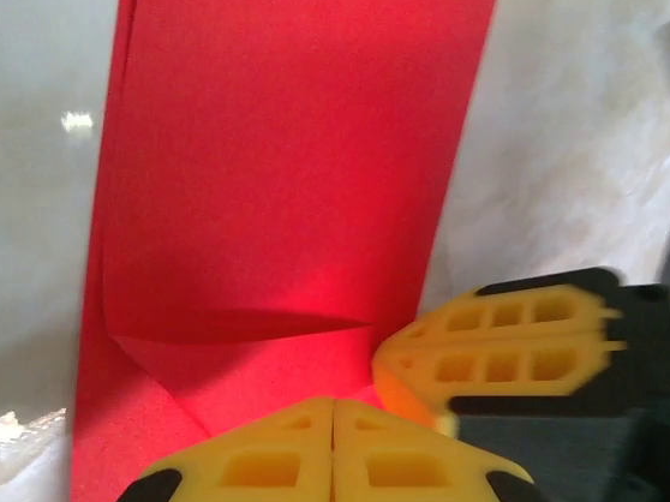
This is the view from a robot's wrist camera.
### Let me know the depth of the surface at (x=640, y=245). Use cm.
24.6 cm

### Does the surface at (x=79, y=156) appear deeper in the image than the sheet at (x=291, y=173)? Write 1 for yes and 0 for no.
0

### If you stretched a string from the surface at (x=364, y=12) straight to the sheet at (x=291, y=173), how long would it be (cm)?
4.2 cm

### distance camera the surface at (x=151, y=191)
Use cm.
9.2 cm

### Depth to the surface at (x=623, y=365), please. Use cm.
9.4 cm

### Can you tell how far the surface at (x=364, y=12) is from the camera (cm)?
11.0 cm

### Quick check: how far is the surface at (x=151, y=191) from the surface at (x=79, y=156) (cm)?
1.4 cm

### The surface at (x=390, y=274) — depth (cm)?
13.9 cm

